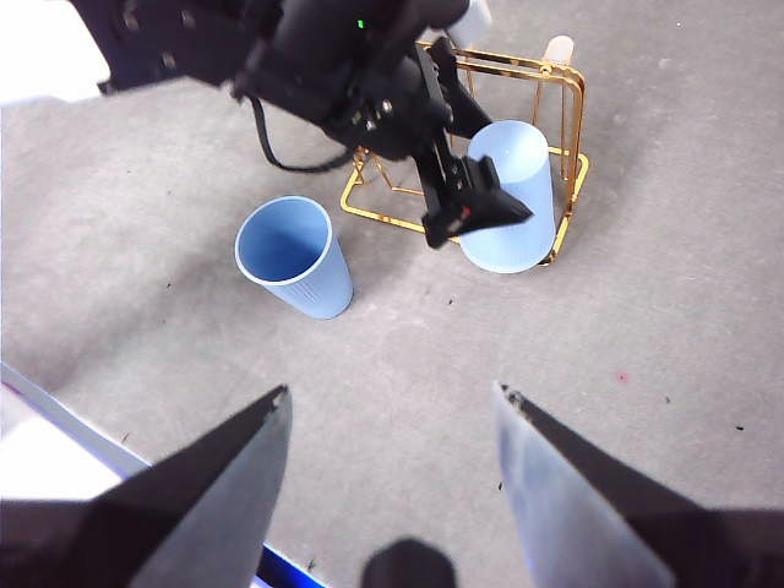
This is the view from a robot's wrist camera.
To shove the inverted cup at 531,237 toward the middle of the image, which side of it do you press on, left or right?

right

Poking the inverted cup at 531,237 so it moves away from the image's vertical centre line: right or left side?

left

